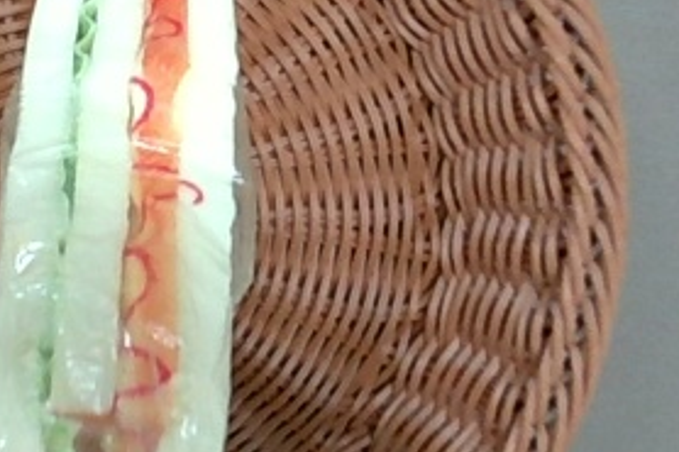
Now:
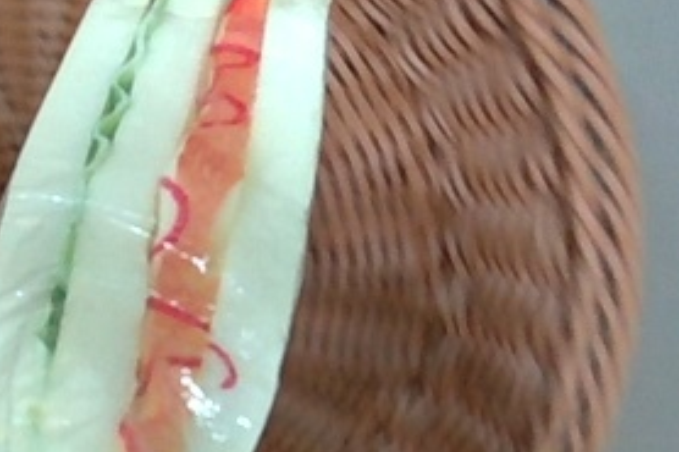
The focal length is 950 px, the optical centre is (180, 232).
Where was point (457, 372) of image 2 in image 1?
[455, 309]
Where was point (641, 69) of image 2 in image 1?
[609, 32]
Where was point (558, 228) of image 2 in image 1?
[552, 162]
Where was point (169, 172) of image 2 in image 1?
moved
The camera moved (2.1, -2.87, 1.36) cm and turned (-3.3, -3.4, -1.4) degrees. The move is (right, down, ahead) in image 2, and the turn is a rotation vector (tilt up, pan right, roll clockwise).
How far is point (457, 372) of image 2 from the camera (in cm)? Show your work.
Same point in image 1: (455, 309)
Lens distortion: small
Without the rotation = (455, 309) rotated by (3.3, 3.4, 1.4) degrees = (515, 263)
Parallax in y = 263 - 372 = -109 px
Pixels from centre = 263 - 232 = 31 px
Depth = (focal length · move down - pixels from centre · move ahead) / parallax = (950 · (-2.87) - 31 · 1.36) / (-109) = (-2726.5 - 42.16) / (-109) = -2768.66 / (-109) = 25.4 cm
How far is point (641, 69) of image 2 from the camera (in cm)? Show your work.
Same point in image 1: (609, 32)
Lens distortion: small
Without the rotation = (609, 32) rotated by (3.3, 3.4, 1.4) degrees = (691, -21)
Parallax in y = -21 - 69 = -90 px
Pixels from centre = -21 - 232 = -253 px
Depth = (focal length · move down - pixels from centre · move ahead) / parallax = (950 · (-2.87) - (-253) · 1.36) / (-90) = (-2726.5 - (-344.08)) / (-90) = -2382.42 / (-90) = 26.5 cm
